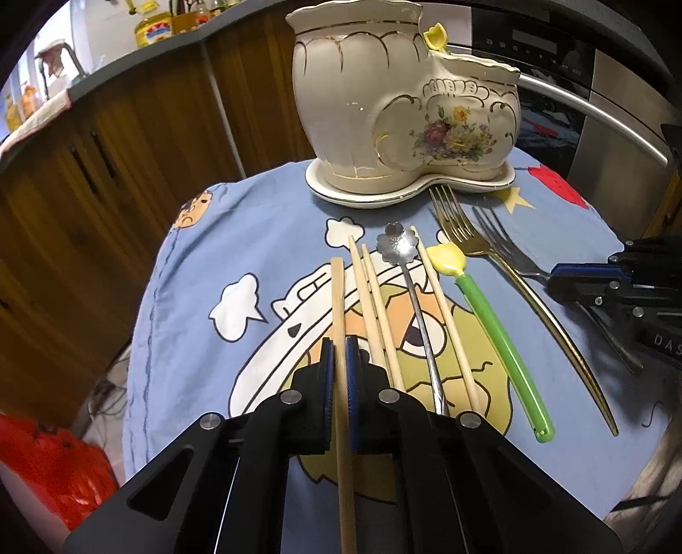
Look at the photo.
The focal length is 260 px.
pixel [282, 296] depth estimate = 6.0 inches.
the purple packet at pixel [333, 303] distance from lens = No purple packet visible.
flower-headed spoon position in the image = [396, 247]
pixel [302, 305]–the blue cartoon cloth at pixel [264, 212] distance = 3.7 inches.
